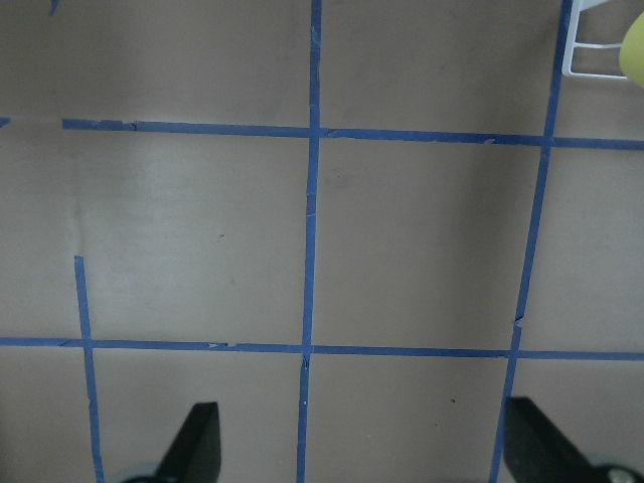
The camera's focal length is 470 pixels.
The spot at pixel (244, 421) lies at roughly 555 millimetres from the camera.
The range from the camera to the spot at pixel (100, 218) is 489 millimetres.
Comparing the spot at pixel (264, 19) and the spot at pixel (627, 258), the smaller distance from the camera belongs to the spot at pixel (264, 19).
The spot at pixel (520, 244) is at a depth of 506 millimetres.
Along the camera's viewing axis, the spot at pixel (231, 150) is 474 millimetres out.
